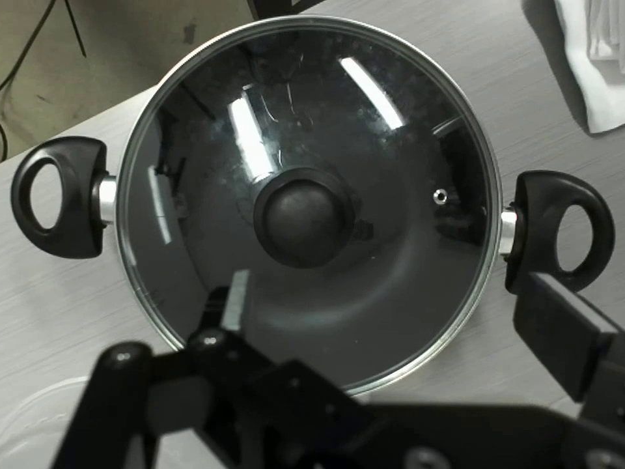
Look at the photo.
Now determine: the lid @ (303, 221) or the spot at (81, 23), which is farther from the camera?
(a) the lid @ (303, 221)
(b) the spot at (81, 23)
(b)
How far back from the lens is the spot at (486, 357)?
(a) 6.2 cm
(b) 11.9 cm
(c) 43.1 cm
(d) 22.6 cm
(c)
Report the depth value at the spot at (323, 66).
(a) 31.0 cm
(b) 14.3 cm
(a)
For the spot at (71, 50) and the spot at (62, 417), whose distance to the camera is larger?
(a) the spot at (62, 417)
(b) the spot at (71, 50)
(b)
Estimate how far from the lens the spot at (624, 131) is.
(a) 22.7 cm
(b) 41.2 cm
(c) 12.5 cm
(b)
